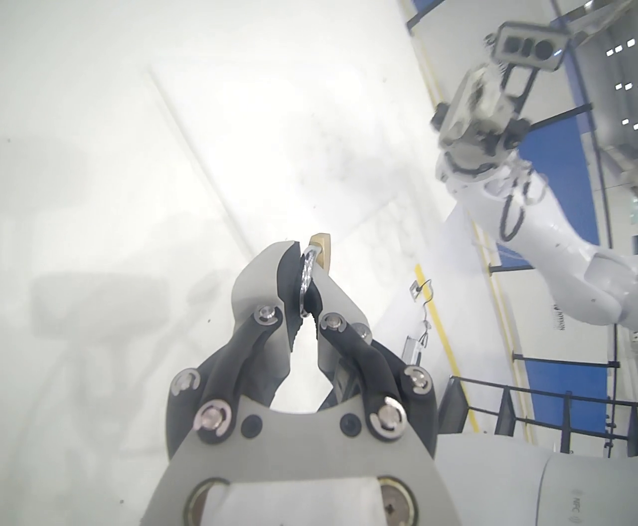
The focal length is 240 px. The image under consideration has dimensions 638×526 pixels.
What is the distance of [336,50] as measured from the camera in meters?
0.32

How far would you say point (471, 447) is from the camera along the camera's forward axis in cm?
35.6

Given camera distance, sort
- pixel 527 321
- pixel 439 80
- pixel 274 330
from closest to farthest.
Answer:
pixel 274 330
pixel 439 80
pixel 527 321

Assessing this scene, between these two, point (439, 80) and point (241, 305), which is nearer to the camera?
point (241, 305)

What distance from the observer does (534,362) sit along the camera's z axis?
329.4cm

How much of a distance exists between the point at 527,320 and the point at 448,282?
6.458 feet

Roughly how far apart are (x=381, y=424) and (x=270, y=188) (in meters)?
0.21

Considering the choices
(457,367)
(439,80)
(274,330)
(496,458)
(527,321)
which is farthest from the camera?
(527,321)

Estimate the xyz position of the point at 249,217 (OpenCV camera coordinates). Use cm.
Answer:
(-5.4, -4.1, 21.2)

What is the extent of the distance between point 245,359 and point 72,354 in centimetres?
13.5

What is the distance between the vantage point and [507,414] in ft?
5.24

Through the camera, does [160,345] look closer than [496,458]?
Yes

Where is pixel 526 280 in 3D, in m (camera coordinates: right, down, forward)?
(2.725, 0.224, 2.864)

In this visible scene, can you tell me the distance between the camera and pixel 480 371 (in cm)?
253.3

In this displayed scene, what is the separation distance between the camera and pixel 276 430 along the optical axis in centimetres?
6.0

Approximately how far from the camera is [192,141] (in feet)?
0.60

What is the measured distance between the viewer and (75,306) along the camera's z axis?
13.4cm

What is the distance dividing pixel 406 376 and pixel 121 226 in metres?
0.18

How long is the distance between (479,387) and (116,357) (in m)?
3.23

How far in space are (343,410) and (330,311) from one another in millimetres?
37

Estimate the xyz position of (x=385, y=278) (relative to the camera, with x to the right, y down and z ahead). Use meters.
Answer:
(0.113, 0.023, 0.359)

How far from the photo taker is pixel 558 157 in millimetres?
2081

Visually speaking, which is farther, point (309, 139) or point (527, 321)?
point (527, 321)
